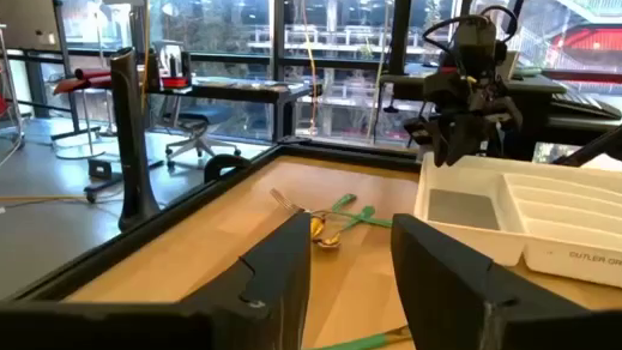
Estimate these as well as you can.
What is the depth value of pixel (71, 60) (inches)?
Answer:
Approximately 144.8 inches
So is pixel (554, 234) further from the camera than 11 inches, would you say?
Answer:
Yes
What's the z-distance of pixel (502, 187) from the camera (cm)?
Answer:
Approximately 58.7 centimetres
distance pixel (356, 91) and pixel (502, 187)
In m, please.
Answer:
Approximately 2.912 metres
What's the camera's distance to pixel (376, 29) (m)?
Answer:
Approximately 3.239 metres
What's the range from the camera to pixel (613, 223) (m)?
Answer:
Approximately 0.477 metres
